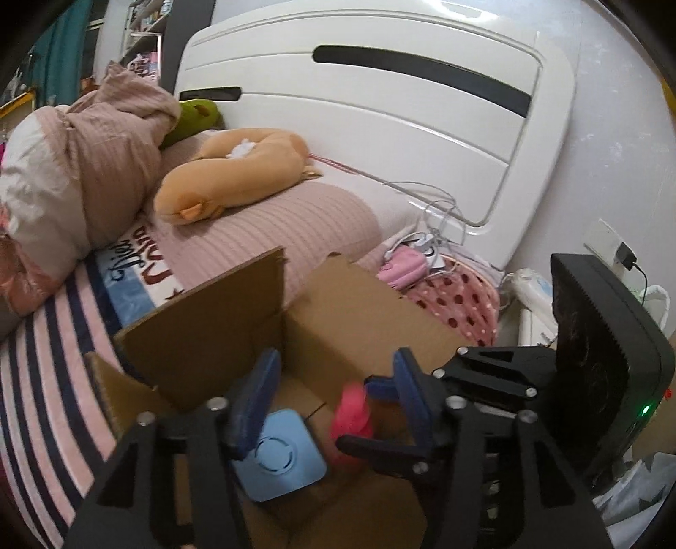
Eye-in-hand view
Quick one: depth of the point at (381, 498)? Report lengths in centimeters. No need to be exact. 19 cm.
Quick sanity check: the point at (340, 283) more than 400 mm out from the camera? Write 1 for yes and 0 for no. 0
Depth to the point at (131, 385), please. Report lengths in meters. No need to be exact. 0.12 m.
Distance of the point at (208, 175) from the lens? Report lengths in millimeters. 343 mm.
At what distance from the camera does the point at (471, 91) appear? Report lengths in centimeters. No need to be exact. 35 cm.
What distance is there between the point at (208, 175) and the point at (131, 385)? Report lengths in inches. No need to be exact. 13 in.
